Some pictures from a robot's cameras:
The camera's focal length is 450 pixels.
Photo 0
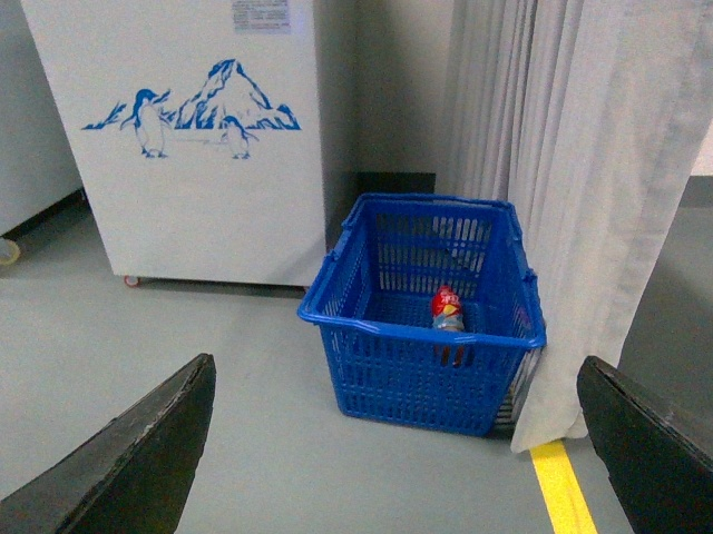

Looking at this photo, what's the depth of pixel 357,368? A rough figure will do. Around 0.66 m.
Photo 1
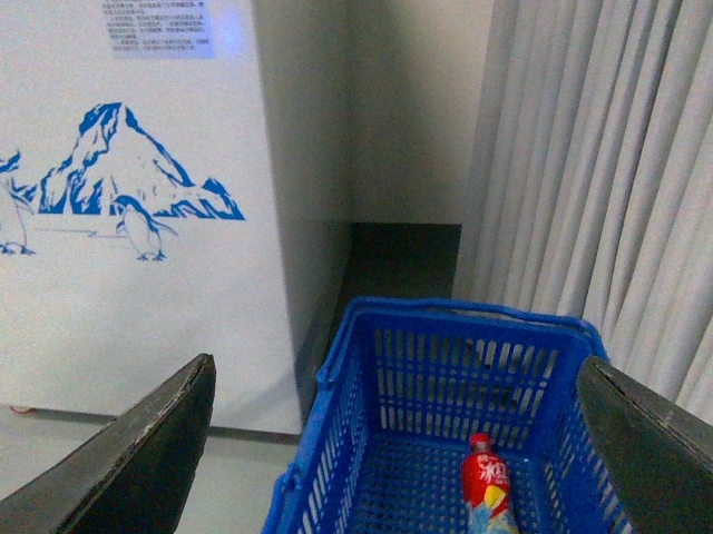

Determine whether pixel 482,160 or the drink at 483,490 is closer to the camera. The drink at 483,490.
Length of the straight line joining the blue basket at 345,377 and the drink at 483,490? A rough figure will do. Around 0.24 m.
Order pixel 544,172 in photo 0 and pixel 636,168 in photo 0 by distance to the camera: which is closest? Pixel 636,168 in photo 0.
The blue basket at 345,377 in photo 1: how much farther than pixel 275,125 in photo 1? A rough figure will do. Around 0.11 m.
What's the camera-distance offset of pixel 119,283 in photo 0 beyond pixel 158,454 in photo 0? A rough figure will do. Around 0.97 m.
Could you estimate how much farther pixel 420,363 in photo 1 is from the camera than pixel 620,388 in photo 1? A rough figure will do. Around 0.56 m.
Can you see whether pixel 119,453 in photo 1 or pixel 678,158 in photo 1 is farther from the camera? Pixel 678,158 in photo 1.
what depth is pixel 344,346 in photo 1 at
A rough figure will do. Around 0.55 m.
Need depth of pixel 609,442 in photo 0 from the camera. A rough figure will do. Around 0.09 m.
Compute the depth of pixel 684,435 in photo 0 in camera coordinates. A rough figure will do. Around 0.07 m.
